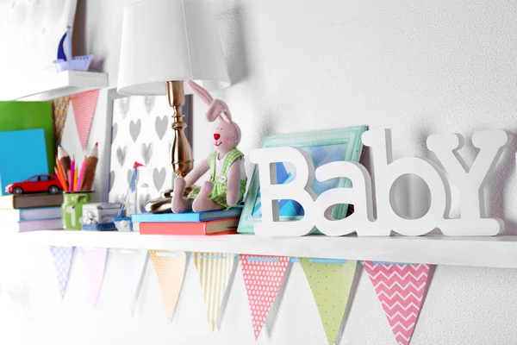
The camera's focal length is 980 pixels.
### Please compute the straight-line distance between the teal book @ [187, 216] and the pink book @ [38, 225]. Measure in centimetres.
Approximately 56.9cm.

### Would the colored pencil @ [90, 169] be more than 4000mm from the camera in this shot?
nope

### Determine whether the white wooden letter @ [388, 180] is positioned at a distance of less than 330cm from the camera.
yep

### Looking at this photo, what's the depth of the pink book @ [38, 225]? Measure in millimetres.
2108mm or so.

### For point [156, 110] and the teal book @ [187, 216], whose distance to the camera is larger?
I'd go with point [156, 110].

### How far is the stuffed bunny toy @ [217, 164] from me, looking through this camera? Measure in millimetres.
1703mm from the camera.

